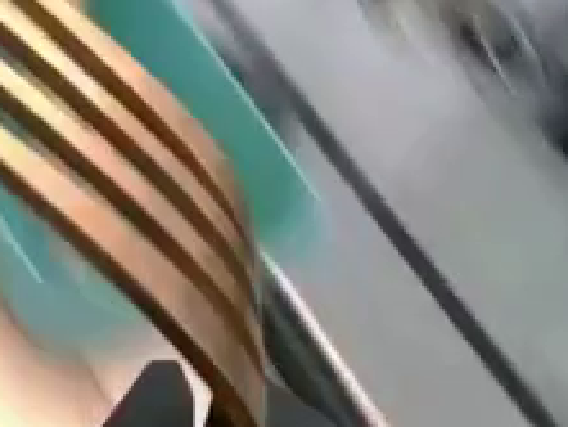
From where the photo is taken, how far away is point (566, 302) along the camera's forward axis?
86.63 inches

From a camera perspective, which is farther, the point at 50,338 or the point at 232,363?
the point at 50,338

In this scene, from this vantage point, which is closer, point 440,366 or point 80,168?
point 80,168

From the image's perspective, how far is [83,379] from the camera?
36.7 cm

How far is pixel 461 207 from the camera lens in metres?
2.218

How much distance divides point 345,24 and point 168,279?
8.118 feet

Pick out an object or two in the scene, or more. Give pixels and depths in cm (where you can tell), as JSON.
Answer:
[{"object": "tines", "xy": [237, 420], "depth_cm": 8.1}, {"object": "gold fork", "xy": [57, 124]}]

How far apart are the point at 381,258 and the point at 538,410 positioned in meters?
0.469

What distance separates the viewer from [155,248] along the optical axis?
0.079 m

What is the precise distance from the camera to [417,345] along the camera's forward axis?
191.5 cm

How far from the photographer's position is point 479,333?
201.2cm

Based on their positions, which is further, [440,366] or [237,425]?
[440,366]

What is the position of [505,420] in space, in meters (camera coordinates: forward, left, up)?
(1.909, -0.467, -0.451)

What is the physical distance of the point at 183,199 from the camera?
0.085 m

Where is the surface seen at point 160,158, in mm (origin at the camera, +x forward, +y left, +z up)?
(84, 13, 6)

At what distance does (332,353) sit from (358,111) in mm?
1847

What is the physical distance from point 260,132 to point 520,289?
1.821 metres

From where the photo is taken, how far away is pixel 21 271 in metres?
0.321
